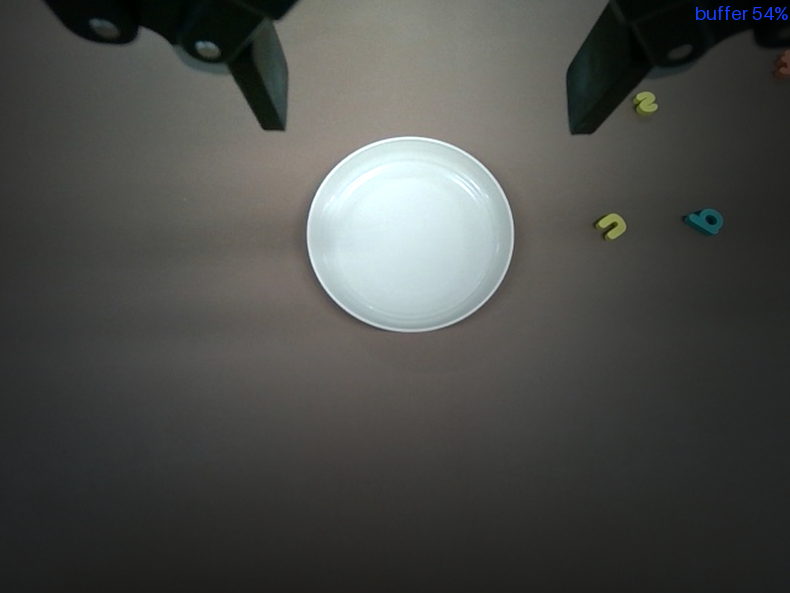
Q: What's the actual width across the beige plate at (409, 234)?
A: 19.9 centimeters
